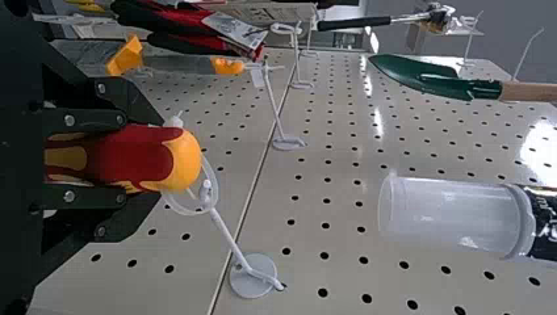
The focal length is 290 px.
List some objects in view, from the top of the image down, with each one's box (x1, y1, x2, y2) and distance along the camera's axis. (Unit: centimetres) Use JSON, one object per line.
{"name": "red and black pliers", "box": [110, 0, 261, 59], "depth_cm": 39.6}
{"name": "black handled tool", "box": [317, 3, 456, 33], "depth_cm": 50.6}
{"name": "white pegboard hook", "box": [301, 16, 318, 58], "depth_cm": 61.6}
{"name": "white pegboard hook", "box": [271, 21, 314, 89], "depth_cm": 41.9}
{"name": "green garden trowel", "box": [369, 54, 557, 102], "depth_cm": 26.0}
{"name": "white pegboard hook", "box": [259, 55, 307, 151], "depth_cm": 33.1}
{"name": "white pegboard hook", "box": [162, 156, 285, 298], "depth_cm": 19.4}
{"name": "clear plastic container", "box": [378, 175, 535, 259], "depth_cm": 11.5}

